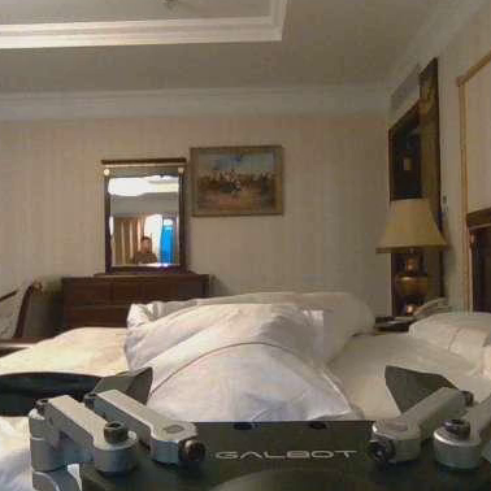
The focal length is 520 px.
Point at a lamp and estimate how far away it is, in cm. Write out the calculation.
Position in the image: (412, 230)
Endpoints: (392, 200), (427, 286)
Apparent size = √((427 - 392)² + (286 - 200)²) = 93 px
Physical size ≈ 53.7 cm
Distance = focal length × physical size / apparent size = 520 × 53.7 / 93 = 300.3 cm
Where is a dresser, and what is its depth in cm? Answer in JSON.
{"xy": [98, 302], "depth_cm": 377.6}
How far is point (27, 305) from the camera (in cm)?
357.8
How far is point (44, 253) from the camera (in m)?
4.23
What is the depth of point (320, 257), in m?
4.20
